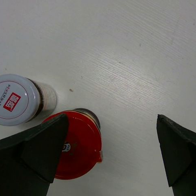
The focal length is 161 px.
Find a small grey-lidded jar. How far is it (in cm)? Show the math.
Location: (12, 99)
Edge pixels: (23, 77), (23, 123)
Size in the image = 123 - 77 = 46 px
Actual size ~ 5.3 cm
Distance from the camera = focal length * actual size / size in the image = 161 * 5.3 / 46 = 18.6 cm
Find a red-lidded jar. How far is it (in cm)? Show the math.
Location: (77, 145)
Edge pixels: (68, 110), (83, 175)
Size in the image = sqrt((83 - 68)**2 + (175 - 110)**2) = 67 px
Actual size ~ 6.4 cm
Distance from the camera = focal length * actual size / size in the image = 161 * 6.4 / 67 = 15.4 cm
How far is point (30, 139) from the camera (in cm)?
8.6
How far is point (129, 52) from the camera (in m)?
0.30
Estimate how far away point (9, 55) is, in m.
0.27
